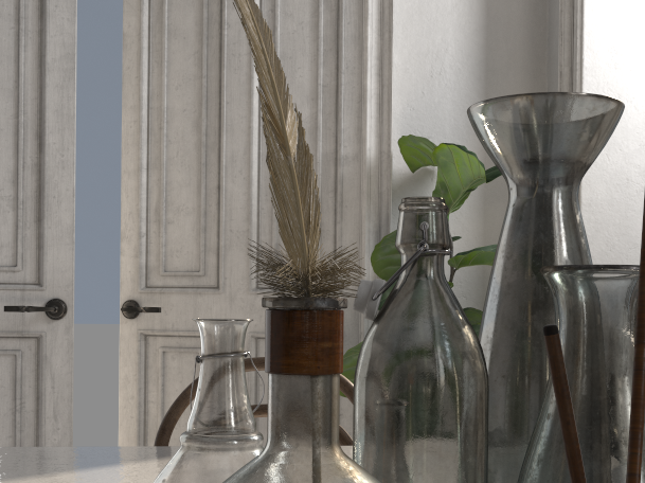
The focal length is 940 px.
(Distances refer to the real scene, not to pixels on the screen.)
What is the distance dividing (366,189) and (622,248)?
96 centimetres

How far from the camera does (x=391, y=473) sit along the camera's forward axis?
0.55 m

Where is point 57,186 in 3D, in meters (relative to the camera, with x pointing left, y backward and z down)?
(0.98, -3.51, -0.20)

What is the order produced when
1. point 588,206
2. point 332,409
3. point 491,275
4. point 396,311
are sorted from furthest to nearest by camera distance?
point 588,206
point 491,275
point 396,311
point 332,409

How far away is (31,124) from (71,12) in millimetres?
441

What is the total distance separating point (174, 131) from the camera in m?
3.89

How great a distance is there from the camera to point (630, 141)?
3.33 meters

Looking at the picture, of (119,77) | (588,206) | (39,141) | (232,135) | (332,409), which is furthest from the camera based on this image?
(119,77)

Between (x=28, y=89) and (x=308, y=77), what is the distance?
1.06 metres

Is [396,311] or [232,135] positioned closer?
[396,311]

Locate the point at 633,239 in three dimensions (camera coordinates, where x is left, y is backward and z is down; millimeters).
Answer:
(-1098, -3311, -5)

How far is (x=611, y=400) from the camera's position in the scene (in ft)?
1.51

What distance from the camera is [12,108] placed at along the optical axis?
139 inches

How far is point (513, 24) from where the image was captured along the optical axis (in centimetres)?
370

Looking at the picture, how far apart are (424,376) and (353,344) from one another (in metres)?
3.04

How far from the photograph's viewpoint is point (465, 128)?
366cm

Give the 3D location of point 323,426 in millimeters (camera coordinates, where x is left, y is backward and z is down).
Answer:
(0, -402, 80)

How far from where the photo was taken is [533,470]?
1.55 feet

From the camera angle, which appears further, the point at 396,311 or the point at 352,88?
the point at 352,88

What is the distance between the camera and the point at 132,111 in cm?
394

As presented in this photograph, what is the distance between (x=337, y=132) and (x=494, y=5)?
777mm

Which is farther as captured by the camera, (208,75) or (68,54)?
(208,75)

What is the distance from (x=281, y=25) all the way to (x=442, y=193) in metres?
1.04
